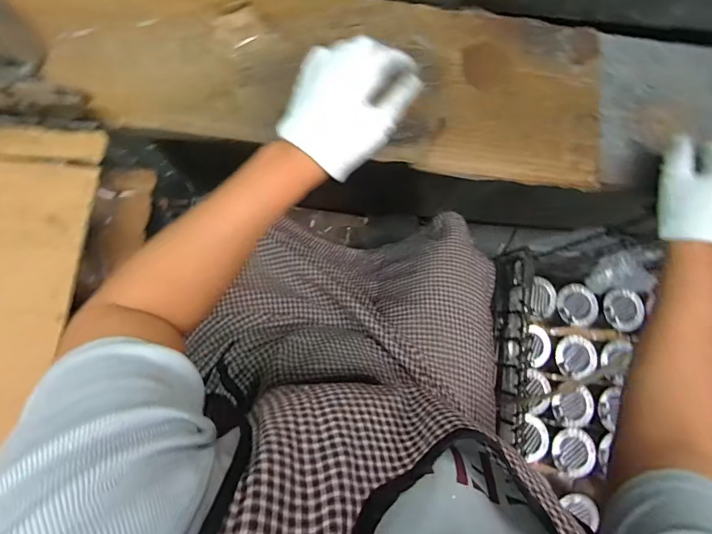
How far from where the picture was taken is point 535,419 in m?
0.872

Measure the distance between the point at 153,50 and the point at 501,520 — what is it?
0.580 m

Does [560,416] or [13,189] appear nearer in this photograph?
[13,189]

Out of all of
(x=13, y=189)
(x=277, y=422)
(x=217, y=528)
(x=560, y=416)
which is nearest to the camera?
(x=217, y=528)

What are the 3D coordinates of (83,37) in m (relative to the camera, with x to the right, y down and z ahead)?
(-0.317, -0.266, 0.497)

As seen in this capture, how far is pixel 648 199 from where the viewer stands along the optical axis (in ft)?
1.621

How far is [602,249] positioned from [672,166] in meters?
0.281

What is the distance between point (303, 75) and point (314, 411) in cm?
28.6

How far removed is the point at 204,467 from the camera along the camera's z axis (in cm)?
19.5

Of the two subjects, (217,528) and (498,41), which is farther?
(498,41)

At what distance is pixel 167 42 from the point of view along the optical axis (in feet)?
1.663

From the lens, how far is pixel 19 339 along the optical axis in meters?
0.440

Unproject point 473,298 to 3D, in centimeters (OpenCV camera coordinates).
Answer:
(17.1, 4.6, 62.2)

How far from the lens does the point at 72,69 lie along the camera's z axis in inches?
19.21

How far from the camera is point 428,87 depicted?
1.635 ft

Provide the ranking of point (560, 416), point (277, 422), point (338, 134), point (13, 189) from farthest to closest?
point (560, 416)
point (13, 189)
point (338, 134)
point (277, 422)

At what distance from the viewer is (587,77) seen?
510mm

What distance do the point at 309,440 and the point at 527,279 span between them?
665 mm

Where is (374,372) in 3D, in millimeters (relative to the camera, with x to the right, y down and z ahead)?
(21, 120, 489)

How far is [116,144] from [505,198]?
94.1cm

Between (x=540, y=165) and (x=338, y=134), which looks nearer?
(x=338, y=134)

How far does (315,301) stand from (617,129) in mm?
427

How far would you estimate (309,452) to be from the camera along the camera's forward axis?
0.783ft
